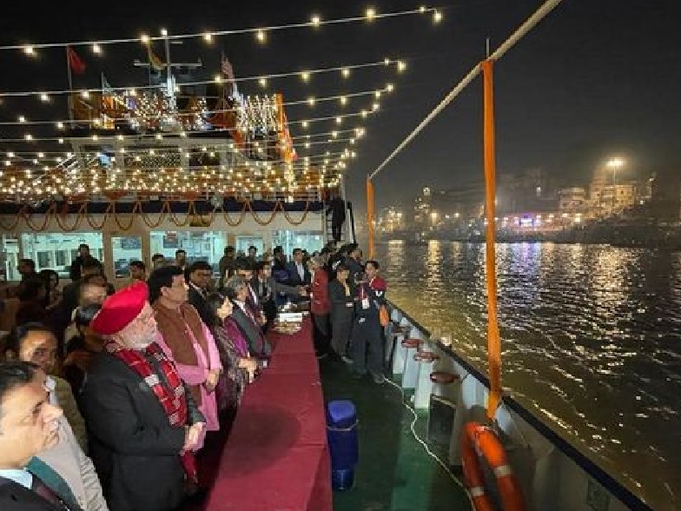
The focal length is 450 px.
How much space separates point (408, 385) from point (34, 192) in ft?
55.0

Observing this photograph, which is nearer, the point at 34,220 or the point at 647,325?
the point at 34,220

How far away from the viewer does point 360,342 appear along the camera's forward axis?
6.89 m

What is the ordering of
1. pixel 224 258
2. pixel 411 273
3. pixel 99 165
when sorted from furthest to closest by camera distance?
pixel 411 273 > pixel 99 165 > pixel 224 258

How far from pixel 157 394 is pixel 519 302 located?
3728 centimetres

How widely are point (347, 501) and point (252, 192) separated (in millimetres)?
14380

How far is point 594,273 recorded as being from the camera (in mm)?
54017

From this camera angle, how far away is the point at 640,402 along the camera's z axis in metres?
15.6

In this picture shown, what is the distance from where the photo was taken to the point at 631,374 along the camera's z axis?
1858 cm

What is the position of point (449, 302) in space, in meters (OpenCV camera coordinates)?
(8.93, 3.91, 37.20)

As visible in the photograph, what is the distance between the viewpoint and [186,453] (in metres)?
2.78

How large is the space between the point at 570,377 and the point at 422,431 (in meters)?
15.2

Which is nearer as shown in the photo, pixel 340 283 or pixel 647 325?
pixel 340 283

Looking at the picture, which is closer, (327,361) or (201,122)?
(327,361)

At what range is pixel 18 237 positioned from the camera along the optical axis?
50.7 ft

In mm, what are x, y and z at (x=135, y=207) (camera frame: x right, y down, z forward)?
(-6896, -1610, 15363)

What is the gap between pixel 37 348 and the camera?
2596mm

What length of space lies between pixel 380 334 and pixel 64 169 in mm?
16224

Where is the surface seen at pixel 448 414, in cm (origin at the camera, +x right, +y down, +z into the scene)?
(114, 167, 474)

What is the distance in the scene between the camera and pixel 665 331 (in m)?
25.8

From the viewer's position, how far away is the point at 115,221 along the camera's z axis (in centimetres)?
1537

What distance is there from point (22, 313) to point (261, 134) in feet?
72.1

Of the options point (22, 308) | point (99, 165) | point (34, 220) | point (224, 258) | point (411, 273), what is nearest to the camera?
point (22, 308)
